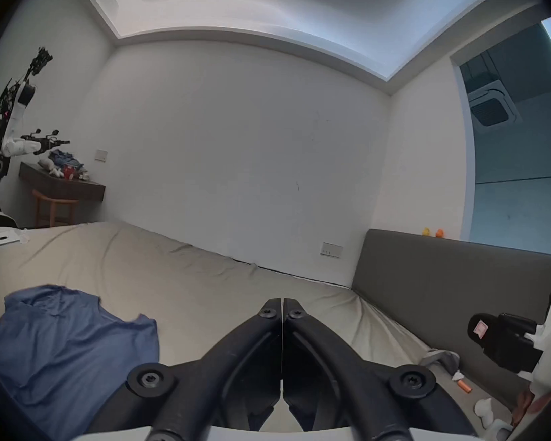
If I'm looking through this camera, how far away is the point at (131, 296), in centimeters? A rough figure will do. 49
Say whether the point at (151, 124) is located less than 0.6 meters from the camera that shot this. No
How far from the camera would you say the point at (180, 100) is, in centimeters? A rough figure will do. 125
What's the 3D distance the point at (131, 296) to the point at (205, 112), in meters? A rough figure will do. 1.36
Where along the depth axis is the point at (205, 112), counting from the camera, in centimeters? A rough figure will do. 129
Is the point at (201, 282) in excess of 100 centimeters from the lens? No
